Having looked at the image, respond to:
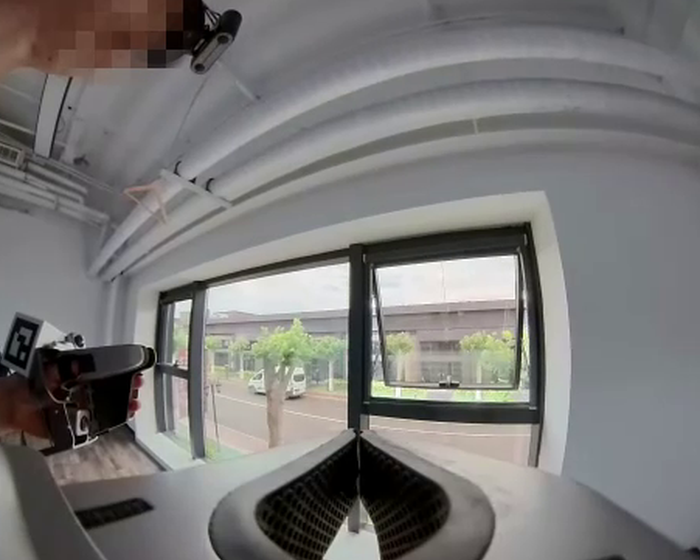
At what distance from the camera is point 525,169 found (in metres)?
0.755

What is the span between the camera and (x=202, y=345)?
73.88 inches

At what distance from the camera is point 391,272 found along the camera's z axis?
4.157ft

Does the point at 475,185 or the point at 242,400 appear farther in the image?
the point at 242,400

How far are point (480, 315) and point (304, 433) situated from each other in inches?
49.21

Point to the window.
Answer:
(368, 366)

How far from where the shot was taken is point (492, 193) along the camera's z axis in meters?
0.791

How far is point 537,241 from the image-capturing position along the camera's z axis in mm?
852

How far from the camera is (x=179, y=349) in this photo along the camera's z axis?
2.025 metres

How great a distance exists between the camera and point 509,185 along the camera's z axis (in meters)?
0.769

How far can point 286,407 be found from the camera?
136.0 cm

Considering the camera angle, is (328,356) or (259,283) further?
(259,283)

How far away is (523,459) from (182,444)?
112.31 inches

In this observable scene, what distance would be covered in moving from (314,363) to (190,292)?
1.549 metres

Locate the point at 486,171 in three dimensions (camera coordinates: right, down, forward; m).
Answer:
(0.527, -0.441, 0.821)

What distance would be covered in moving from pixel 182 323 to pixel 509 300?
8.933 ft

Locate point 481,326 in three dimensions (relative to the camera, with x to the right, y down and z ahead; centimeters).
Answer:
(68.4, 22.6, 109.6)

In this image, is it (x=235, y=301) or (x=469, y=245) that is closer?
(x=469, y=245)
